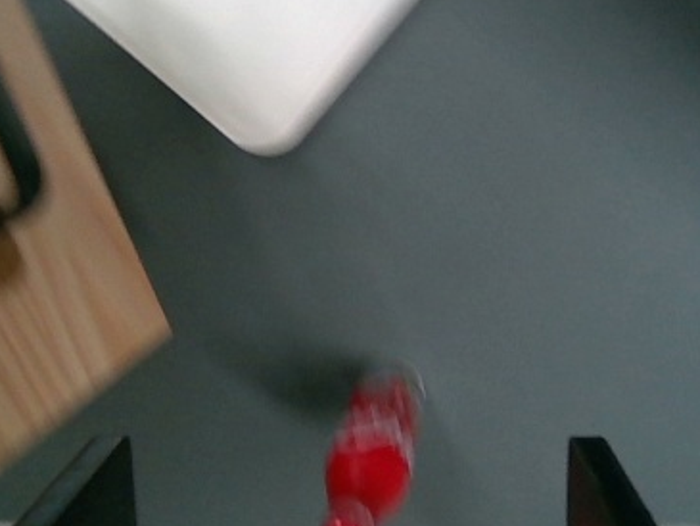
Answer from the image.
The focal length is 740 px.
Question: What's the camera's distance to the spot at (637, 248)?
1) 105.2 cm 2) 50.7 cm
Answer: 2) 50.7 cm

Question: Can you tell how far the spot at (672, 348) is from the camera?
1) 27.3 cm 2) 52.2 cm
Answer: 2) 52.2 cm

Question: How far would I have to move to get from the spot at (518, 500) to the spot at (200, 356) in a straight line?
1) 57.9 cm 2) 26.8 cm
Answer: 2) 26.8 cm

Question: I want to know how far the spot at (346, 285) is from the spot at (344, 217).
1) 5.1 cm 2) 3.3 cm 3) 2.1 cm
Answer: 1) 5.1 cm

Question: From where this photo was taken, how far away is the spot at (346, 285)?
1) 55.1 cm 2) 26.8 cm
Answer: 1) 55.1 cm

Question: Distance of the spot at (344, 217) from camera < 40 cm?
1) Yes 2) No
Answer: 2) No

